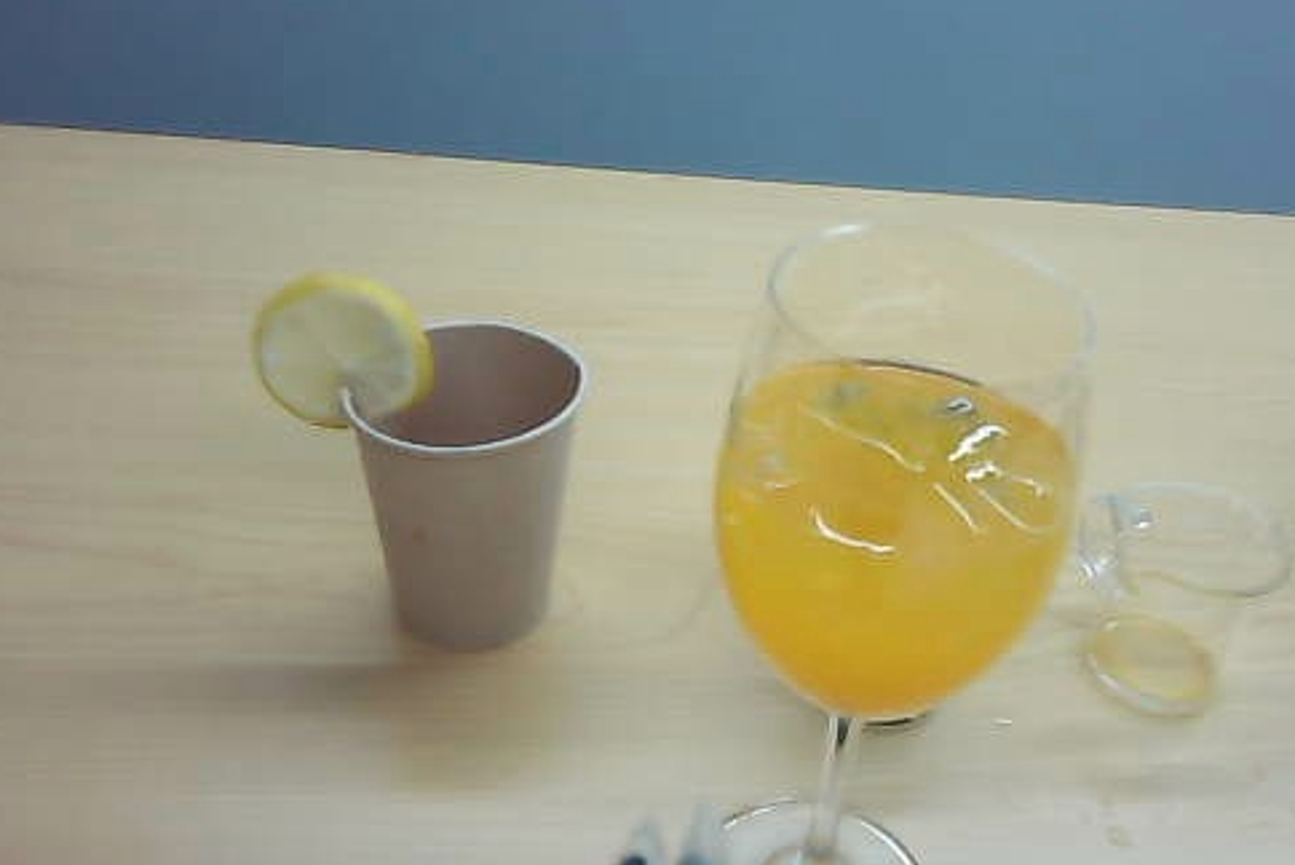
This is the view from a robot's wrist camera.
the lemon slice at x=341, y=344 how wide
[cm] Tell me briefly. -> The lemon slice at x=341, y=344 is approximately 5.5 centimeters in width.
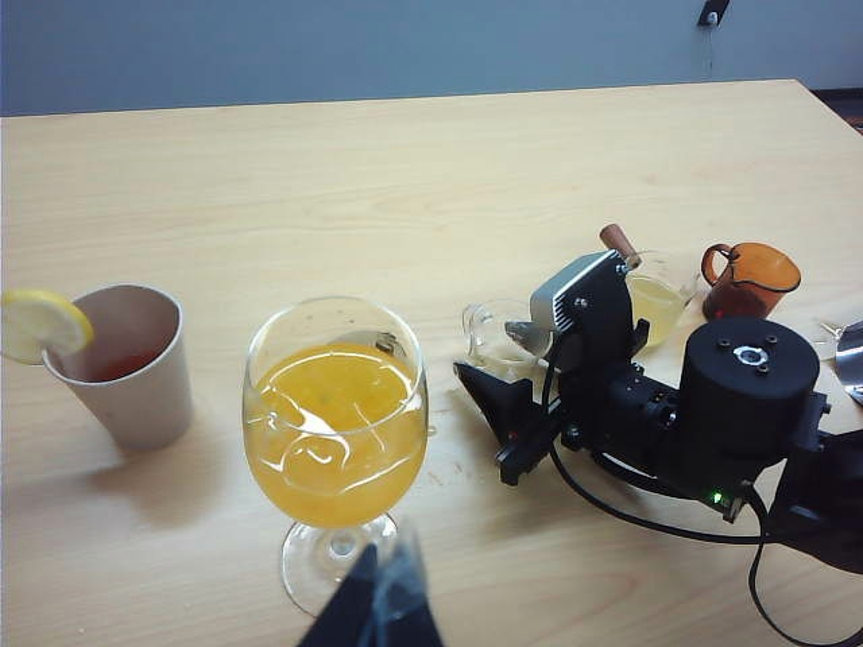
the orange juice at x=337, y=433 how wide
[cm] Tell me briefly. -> The orange juice at x=337, y=433 is approximately 7.1 centimeters in width.
